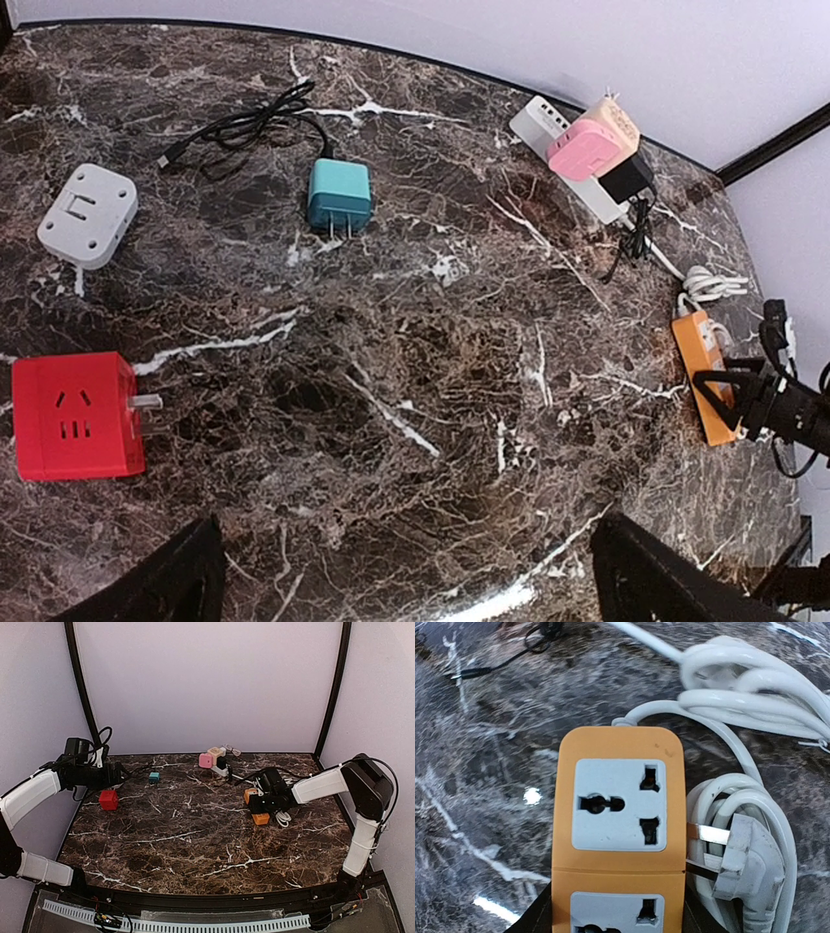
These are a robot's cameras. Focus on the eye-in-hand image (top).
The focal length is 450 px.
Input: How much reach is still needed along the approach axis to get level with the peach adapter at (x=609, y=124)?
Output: ~34.5cm
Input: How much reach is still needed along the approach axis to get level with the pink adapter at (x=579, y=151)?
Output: ~34.3cm
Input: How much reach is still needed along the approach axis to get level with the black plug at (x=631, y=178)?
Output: ~35.9cm
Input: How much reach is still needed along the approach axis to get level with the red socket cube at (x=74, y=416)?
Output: ~6.6cm
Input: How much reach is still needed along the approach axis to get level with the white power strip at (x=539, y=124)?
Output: ~40.2cm
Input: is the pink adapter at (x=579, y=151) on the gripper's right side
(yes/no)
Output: Yes
